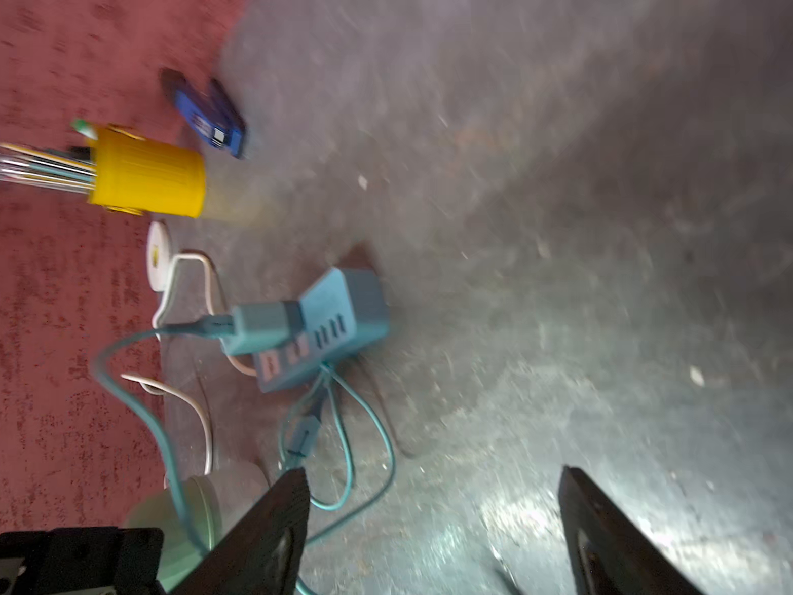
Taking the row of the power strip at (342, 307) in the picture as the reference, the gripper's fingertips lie below it.
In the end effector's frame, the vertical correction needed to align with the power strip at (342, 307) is 0.02 meters down.
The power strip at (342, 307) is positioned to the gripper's left.
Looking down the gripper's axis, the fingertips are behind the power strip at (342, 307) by 0.14 meters.
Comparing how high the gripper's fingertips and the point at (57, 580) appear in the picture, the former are higher.
